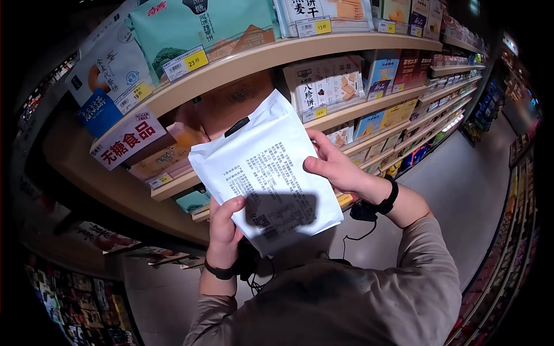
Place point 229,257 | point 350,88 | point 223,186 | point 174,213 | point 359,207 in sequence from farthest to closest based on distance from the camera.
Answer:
point 174,213 → point 350,88 → point 359,207 → point 229,257 → point 223,186

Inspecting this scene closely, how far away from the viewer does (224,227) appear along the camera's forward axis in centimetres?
27.0

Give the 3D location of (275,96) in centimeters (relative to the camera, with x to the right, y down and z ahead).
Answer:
(-0.3, -11.2, 26.2)

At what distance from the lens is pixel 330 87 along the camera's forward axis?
43.9 centimetres

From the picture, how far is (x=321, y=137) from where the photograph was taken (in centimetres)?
30.1

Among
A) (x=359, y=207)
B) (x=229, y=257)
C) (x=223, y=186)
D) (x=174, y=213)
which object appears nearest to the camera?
(x=223, y=186)

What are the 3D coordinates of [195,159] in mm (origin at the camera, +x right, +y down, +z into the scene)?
(-127, -13, 255)

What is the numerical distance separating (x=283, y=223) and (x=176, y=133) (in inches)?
11.74

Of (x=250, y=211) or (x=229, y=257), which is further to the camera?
(x=229, y=257)

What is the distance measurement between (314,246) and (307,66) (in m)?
1.223

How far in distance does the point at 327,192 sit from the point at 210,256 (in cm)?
25.5

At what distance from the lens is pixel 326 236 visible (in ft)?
4.376

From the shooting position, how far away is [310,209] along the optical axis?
0.288 m

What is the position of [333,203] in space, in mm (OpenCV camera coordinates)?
(97, 61, 289)

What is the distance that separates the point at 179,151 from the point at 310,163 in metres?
0.331

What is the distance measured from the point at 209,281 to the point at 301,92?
0.512 m

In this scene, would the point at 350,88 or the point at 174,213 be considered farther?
the point at 174,213

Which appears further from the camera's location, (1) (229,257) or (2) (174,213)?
(2) (174,213)

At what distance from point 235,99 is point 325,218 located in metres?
0.374

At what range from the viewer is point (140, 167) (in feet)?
1.185

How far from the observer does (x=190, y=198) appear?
607mm

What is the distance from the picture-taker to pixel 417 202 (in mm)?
279

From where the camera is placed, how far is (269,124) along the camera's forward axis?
24.4 cm
